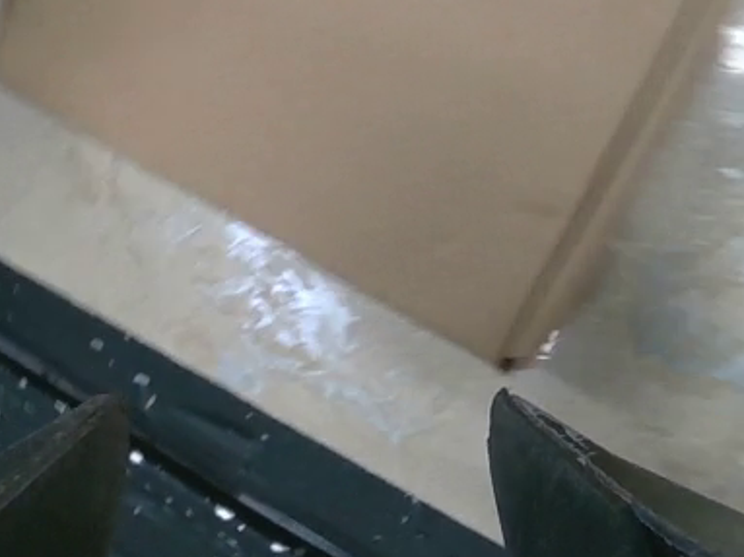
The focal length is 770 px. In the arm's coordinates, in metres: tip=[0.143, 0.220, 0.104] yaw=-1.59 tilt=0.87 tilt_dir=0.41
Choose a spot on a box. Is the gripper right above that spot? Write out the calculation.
Box: at (422, 74)
Spot straight below the gripper: (444, 347)
Gap right in the image ≈ 0.011 m (as if seen from straight overhead; perspective puts the point's pixel left of the landing spot)
Gap up in the image ≈ 0.069 m
Image right, in the arm's axes = (cos(yaw), sin(yaw)) = (cos(-1.59), sin(-1.59)) = (-0.019, -1.000)
Image up, in the arm's axes = (-sin(yaw), cos(yaw)) = (1.000, -0.019)
Move = gap right * image right + gap up * image up = 0.011 * (-0.019, -1.000) + 0.069 * (1.000, -0.019) = (0.069, -0.012) m
Target = tip + move = (0.143, 0.220) + (0.069, -0.012) = (0.212, 0.208) m
Distance to move = sqrt(0.069^2 + (-0.012)^2) = 0.070 m
Lined up (within 0.02 m)? 0.070 >= 0.02, so no
